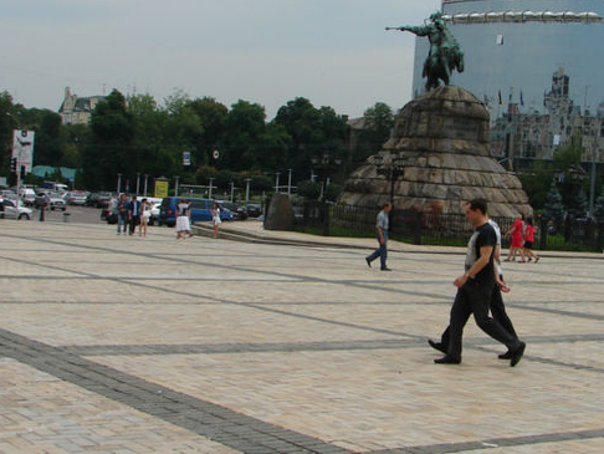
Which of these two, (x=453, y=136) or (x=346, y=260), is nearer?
(x=346, y=260)

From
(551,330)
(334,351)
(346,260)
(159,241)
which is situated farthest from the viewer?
(159,241)

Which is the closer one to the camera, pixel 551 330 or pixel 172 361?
pixel 172 361

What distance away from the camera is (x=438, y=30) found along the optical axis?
39.8 m

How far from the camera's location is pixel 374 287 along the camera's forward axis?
755 inches

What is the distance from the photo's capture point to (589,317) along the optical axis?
51.5 feet

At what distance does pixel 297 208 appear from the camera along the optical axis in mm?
40100

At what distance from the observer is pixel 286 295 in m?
16.6

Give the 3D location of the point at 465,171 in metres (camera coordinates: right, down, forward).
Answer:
(5.67, -1.94, 37.62)

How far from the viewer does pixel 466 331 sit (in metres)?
13.3

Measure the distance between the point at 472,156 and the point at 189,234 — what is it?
33.6ft

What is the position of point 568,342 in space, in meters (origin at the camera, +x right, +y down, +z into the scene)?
(3.09, 1.34, 12.59)

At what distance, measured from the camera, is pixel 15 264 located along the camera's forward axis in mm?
19800

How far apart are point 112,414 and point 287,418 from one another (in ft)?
3.85

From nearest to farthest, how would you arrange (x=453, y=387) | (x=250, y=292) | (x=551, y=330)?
(x=453, y=387) → (x=551, y=330) → (x=250, y=292)

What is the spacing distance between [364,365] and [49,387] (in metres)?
3.06

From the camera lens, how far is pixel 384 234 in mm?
24049

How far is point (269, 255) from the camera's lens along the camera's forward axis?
27888 mm

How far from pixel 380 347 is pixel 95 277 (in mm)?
7696

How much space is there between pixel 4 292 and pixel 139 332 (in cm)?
384

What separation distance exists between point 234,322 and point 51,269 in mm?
7377

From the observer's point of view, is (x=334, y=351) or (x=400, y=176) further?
(x=400, y=176)

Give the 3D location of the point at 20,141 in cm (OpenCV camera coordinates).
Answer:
(-1313, -402, 5163)
